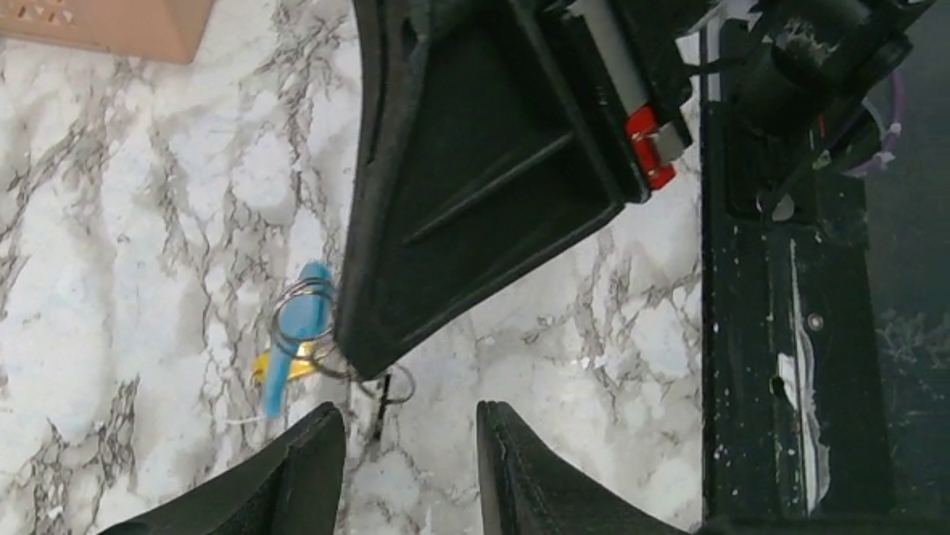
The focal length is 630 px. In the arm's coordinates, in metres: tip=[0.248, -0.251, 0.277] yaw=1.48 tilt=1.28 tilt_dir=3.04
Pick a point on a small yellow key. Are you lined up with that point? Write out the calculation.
Small yellow key: pixel (303, 368)
Going straight down, the gripper lands at: (400, 532)
Offset right in the picture ~ -0.067 m
Offset up in the picture ~ 0.102 m
Picture right, in the arm's axes = (cos(yaw), sin(yaw)) = (cos(1.48), sin(1.48)) = (0.091, 0.996)
Picture up, in the arm's axes = (-sin(yaw), cos(yaw)) = (-0.996, 0.091)
Move = offset right * picture right + offset up * picture up = -0.067 * (0.091, 0.996) + 0.102 * (-0.996, 0.091) = (-0.108, -0.057) m
New position = tip + move = (0.248, -0.251) + (-0.108, -0.057) = (0.140, -0.308) m
Distance to move = sqrt((-0.108)**2 + (-0.057)**2) = 0.122 m
Lined up (within 0.02 m)? 0.122 >= 0.02, so no
